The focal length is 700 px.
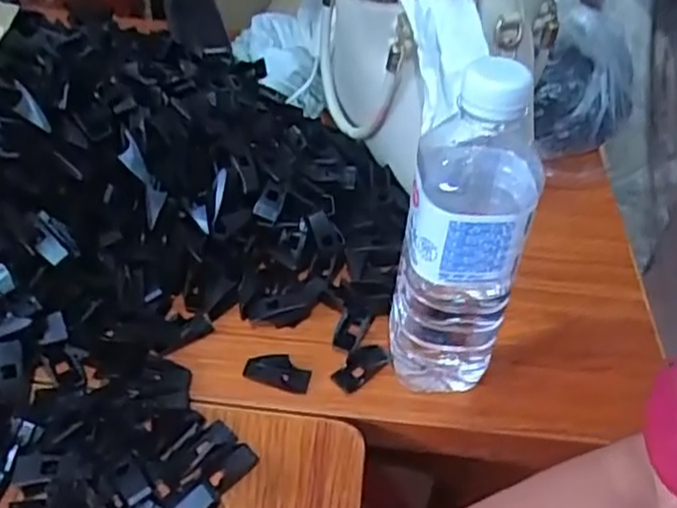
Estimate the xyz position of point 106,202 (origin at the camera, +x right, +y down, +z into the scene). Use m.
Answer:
(-0.157, -0.035, 0.476)

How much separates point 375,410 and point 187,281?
0.521 ft

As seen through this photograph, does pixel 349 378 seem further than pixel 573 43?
No

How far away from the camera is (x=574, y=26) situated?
59.7 cm

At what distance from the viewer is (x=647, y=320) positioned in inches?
19.81

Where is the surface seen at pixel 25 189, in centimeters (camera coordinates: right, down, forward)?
(-21.0, -4.3, 47.1)

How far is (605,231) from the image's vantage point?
0.57 m

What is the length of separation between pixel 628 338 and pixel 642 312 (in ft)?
0.09

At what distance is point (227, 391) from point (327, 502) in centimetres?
9.6

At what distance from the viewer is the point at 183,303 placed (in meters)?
0.48

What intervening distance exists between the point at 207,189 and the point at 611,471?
32.5cm

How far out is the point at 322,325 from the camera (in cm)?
48.4

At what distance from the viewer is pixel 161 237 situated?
0.48 m

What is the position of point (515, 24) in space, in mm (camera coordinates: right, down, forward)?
(121, -157, 482)

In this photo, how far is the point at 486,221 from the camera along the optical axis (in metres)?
0.35

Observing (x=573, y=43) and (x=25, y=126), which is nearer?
(x=25, y=126)

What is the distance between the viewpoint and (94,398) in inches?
16.13

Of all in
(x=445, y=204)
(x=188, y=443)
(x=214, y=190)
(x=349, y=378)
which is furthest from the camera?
(x=214, y=190)

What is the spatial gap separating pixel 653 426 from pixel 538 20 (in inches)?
12.21

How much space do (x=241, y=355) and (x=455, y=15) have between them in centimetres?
27.2

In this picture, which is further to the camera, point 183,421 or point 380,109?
point 380,109

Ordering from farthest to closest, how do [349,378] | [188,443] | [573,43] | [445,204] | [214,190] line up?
[573,43] → [214,190] → [349,378] → [188,443] → [445,204]

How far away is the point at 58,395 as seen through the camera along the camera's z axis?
0.42 m
